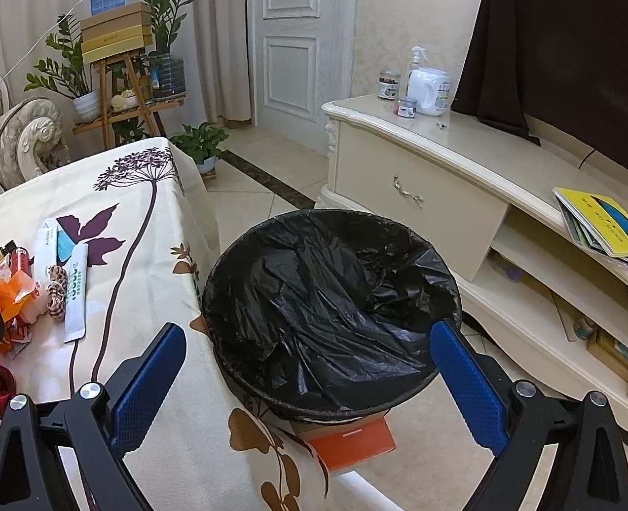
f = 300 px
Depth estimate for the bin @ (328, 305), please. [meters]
approximately 0.375 meters
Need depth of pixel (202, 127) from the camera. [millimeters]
approximately 1331 millimeters
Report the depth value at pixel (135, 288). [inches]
approximately 7.9 inches
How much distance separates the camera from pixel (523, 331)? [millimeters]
approximately 685 millimeters
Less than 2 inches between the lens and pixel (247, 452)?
nope
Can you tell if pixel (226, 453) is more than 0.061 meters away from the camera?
yep
